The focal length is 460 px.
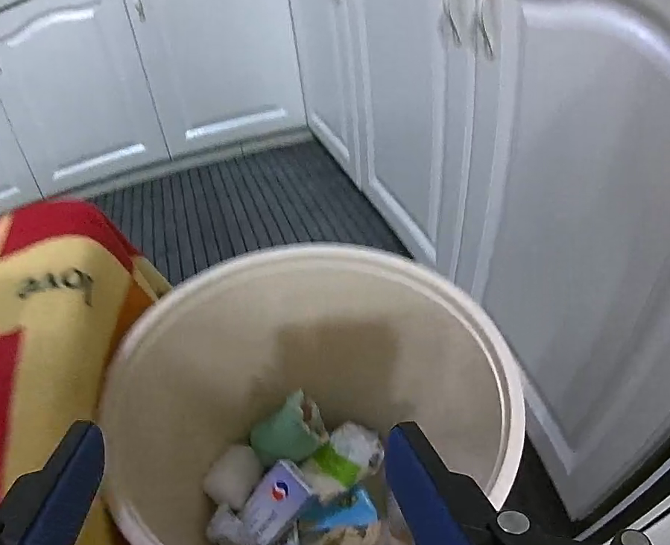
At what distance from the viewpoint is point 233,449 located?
0.423 m

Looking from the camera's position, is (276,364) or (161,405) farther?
(276,364)

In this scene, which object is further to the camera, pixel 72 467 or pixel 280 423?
pixel 280 423

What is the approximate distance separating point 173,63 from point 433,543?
4.691 feet

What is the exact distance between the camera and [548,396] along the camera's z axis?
591 millimetres

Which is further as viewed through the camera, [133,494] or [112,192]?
[112,192]

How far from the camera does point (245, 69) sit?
1.326 metres

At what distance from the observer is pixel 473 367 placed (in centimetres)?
30.7

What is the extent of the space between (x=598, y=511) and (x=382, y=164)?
2.617ft

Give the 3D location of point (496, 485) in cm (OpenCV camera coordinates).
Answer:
(9.0, 10.8, 21.3)

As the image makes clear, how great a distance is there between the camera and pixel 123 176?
1394mm

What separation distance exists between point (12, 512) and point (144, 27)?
1397 millimetres

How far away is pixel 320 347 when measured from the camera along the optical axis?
40.6cm

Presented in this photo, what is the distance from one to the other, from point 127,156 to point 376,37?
940 mm

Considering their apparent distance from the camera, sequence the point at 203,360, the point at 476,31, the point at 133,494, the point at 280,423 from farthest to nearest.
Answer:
the point at 476,31
the point at 280,423
the point at 203,360
the point at 133,494

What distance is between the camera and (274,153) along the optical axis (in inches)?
58.51

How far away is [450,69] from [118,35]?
3.292 ft

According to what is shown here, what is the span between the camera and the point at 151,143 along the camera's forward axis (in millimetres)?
1369

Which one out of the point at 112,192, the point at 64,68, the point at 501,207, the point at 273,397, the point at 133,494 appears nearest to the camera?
the point at 133,494

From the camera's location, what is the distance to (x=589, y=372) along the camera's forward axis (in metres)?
0.496

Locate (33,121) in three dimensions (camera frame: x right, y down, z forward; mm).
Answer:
(-909, -500, 1153)

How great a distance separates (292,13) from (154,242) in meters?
0.809

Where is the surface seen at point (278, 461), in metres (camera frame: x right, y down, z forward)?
(-0.049, 0.177, 0.406)
